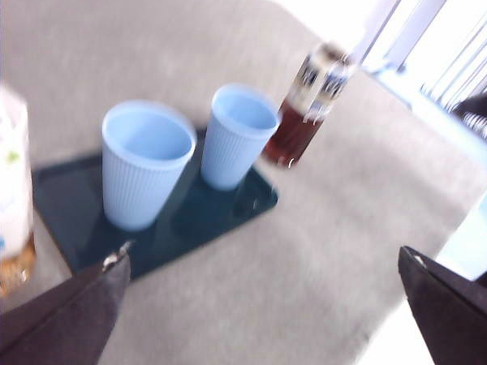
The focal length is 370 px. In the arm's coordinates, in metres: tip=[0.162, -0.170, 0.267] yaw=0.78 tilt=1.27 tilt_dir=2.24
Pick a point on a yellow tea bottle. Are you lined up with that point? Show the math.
Yellow tea bottle: pixel (14, 195)
Spot straight below the gripper: below the image
Gap right in the image ≈ -0.141 m
Gap up in the image ≈ 0.116 m
Image right, in the arm's axes = (cos(yaw), sin(yaw)) = (cos(0.78), sin(0.78)) = (0.711, 0.703)
Image up, in the arm's axes = (-sin(yaw), cos(yaw)) = (-0.703, 0.711)
Move = gap right * image right + gap up * image up = -0.141 * (0.711, 0.703) + 0.116 * (-0.703, 0.711) = (-0.182, -0.017) m
New position = tip + move = (0.162, -0.170) + (-0.182, -0.017) = (-0.020, -0.187) m
Length of the move = sqrt((-0.182)^2 + (-0.017)^2) = 0.183 m
Lined up (within 0.02 m)? 0.183 >= 0.02, so no
